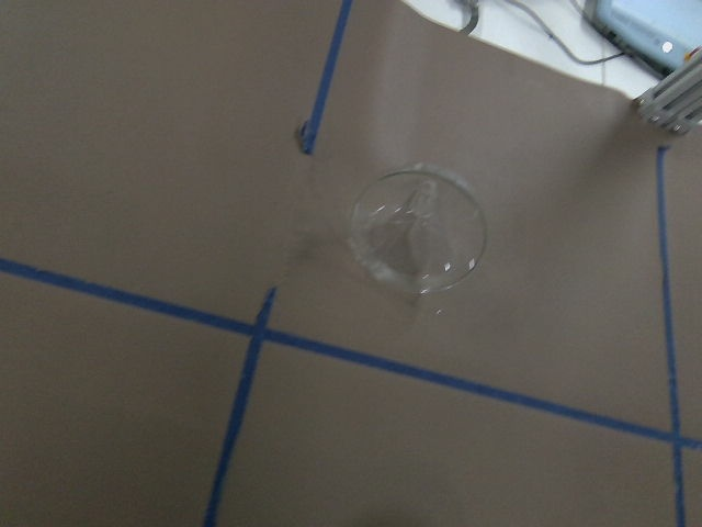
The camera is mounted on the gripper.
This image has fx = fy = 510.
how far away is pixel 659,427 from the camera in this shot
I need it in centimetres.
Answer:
Around 50.2 cm.
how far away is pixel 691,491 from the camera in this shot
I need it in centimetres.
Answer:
Around 49.1 cm.
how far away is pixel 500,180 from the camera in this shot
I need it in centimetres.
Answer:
Around 54.5 cm.
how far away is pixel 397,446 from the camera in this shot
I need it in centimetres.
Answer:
Around 41.5 cm.
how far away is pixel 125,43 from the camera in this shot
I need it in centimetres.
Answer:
Around 45.4 cm.
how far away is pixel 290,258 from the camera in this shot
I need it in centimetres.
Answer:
Around 43.7 cm.
